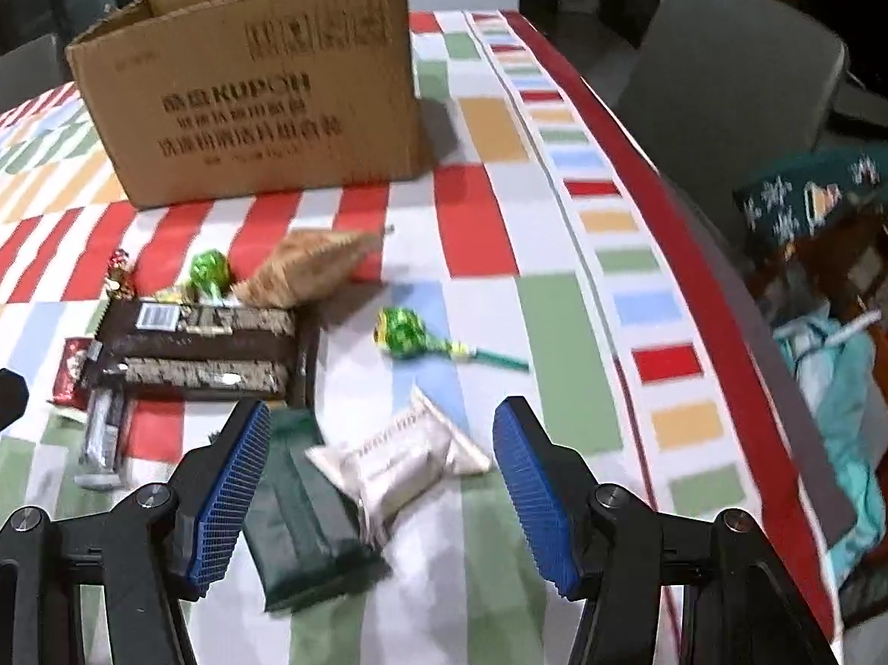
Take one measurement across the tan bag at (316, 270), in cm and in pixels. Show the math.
Real span ≈ 3.9 cm
Edges: (286, 234), (334, 291)
Span in the image = √((334 - 286)² + (291 - 234)²) = 75 px
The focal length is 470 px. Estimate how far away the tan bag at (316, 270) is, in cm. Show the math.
Distance = focal length × real span / span in the image = 470 × 3.9 / 75 = 24.4 cm
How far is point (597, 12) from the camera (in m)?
2.85
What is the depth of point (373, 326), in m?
0.25
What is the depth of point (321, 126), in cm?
29.2
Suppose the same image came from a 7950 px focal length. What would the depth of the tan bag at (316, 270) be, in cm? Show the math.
Distance = focal length × real span / span in the image = 7950 × 3.9 / 75 = 413.4 cm
